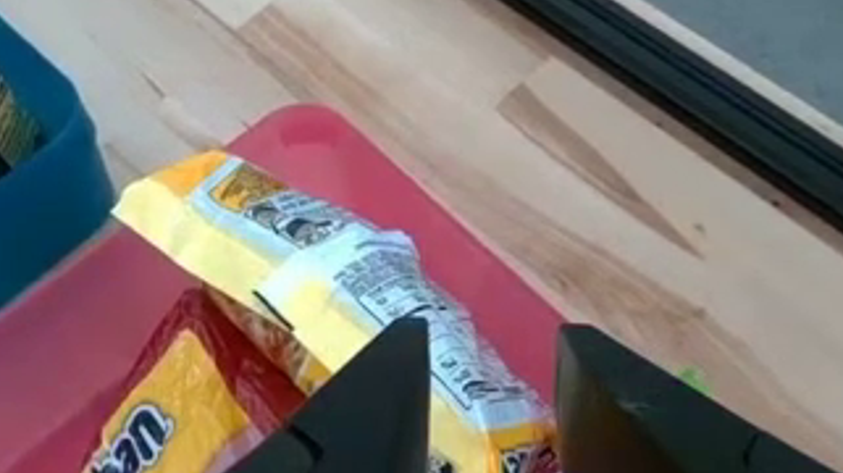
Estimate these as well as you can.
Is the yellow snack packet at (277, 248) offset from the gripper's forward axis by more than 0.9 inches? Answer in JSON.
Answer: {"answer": true}
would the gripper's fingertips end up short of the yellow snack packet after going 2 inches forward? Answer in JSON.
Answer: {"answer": true}
